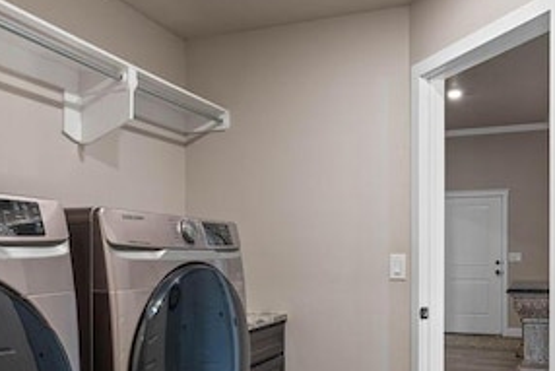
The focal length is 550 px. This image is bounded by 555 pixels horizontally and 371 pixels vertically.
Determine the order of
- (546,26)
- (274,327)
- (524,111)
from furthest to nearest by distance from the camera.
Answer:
(524,111) → (274,327) → (546,26)

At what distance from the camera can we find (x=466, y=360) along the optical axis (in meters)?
5.75

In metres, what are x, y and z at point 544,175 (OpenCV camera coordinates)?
(3.47, -0.10, 6.92)

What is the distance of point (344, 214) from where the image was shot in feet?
9.45

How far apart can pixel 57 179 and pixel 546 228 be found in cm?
613

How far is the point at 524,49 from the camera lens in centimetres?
434

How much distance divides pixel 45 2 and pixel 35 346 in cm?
173

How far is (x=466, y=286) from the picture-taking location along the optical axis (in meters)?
7.26

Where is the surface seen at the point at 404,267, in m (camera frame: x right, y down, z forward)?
(0.64, 0.42, 2.68)

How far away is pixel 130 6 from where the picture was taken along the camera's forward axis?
294 cm

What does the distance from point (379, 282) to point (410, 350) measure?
1.24 feet

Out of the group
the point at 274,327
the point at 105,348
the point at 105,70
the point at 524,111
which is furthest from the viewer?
the point at 524,111

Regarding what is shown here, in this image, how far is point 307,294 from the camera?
2.93 metres

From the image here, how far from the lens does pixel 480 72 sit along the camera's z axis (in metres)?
4.92

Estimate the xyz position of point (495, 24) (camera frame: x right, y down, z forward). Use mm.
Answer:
(851, -607, 2164)

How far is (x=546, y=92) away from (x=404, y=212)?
3.53 metres

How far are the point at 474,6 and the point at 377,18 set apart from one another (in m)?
0.66

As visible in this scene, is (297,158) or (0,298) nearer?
(0,298)

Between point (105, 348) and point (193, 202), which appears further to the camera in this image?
point (193, 202)

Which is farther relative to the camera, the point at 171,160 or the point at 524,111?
the point at 524,111

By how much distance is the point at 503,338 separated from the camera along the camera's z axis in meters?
6.82

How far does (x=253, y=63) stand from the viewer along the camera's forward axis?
3201 mm

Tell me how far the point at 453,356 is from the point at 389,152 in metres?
4.07
